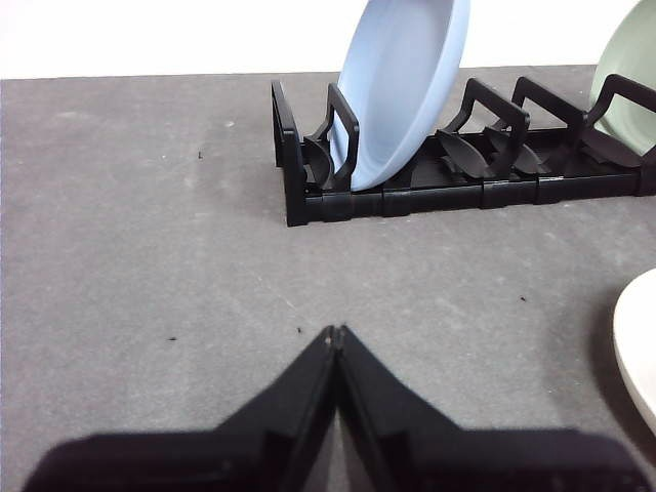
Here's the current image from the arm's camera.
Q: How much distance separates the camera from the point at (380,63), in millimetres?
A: 415 millimetres
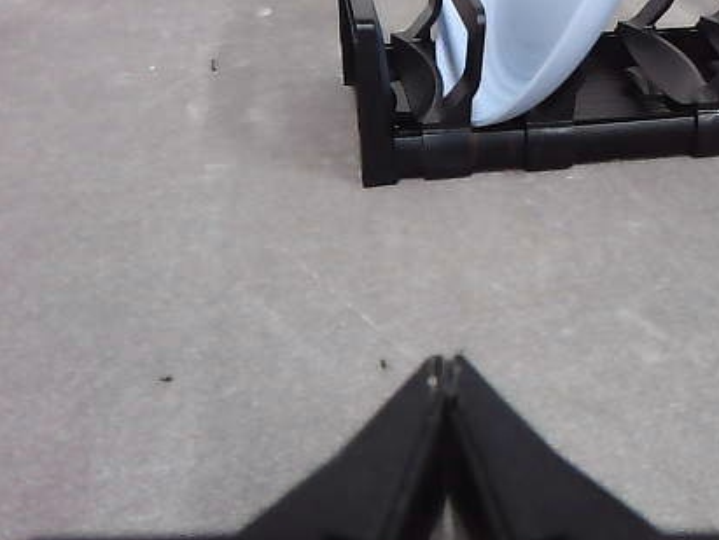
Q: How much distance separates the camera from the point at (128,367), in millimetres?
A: 284 millimetres
